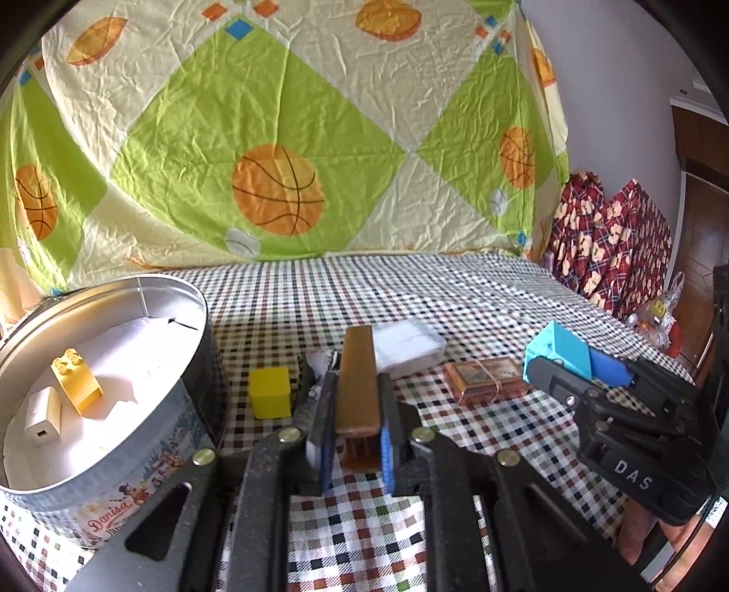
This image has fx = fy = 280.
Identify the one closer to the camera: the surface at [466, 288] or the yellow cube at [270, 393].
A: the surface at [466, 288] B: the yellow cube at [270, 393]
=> B
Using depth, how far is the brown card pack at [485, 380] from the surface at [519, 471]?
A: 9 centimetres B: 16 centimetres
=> B
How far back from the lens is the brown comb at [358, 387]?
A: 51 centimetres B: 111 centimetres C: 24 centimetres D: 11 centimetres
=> D
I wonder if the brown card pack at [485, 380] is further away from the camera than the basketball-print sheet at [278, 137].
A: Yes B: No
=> B
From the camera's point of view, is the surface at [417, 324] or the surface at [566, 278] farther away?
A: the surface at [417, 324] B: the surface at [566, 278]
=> B
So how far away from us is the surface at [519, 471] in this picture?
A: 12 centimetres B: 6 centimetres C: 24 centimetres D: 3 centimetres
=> B
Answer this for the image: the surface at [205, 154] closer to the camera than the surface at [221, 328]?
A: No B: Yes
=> A
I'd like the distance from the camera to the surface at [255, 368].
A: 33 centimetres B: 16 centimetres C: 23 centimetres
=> C
